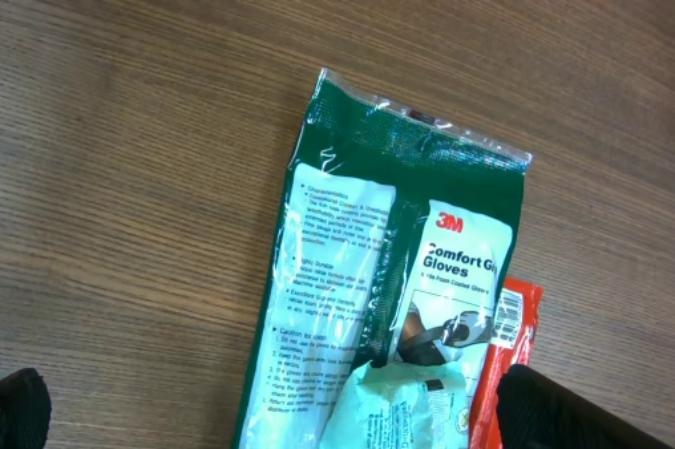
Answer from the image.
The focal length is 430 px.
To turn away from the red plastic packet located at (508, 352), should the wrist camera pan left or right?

Left

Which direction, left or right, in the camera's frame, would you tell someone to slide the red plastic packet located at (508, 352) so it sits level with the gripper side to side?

Left

